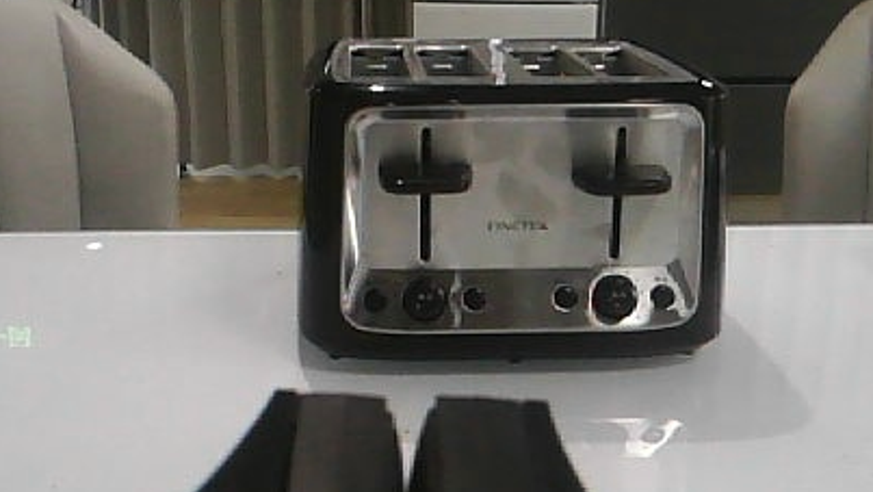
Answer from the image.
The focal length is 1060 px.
Find the true width of the toaster at (512, 198).
A) 246 mm B) 131 mm C) 69 mm
A) 246 mm
